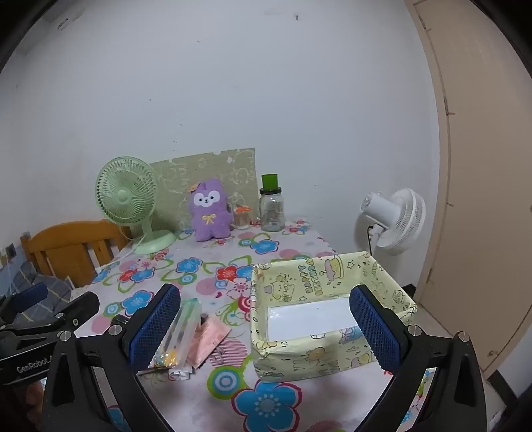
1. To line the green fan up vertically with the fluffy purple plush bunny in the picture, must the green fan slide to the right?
yes
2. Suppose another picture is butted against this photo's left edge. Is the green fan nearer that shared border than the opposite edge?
yes
